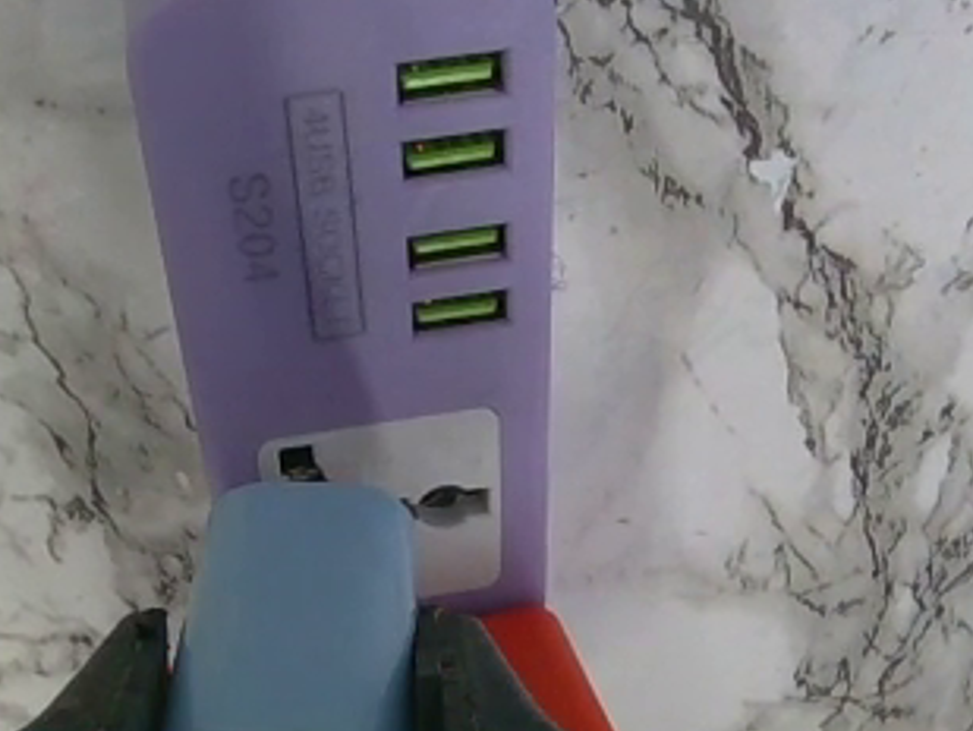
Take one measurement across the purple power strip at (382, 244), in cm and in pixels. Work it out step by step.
Actual size: about 4.8 cm
Edge pixels: (165, 244), (549, 244)
Size in pixels = 549 - 165 = 384 px
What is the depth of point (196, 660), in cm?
12.4
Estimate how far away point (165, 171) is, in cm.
14.3
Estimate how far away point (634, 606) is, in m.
0.244
